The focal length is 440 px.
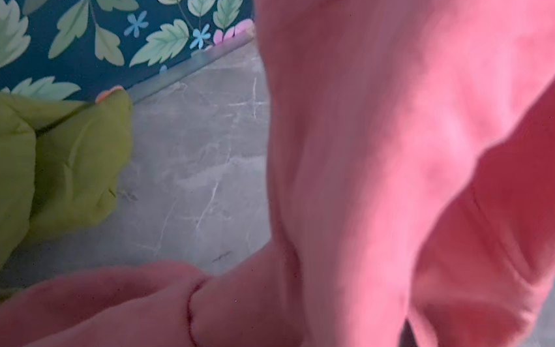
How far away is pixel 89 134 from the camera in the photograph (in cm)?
42.0

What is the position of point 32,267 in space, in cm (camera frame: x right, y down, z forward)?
(-17.1, 5.9, 38.9)

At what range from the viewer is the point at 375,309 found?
75mm

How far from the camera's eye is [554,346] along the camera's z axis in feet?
1.33

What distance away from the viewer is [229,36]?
2.024 ft

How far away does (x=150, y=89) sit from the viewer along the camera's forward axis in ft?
1.73

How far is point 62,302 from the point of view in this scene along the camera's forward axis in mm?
320

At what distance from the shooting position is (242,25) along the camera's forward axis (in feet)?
2.06

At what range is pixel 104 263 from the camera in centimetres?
39.9

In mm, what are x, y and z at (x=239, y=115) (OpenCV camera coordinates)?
(-39, -63, 516)

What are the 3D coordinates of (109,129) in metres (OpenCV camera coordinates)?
(-0.139, -0.040, 0.426)

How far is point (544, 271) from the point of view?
9.6 cm
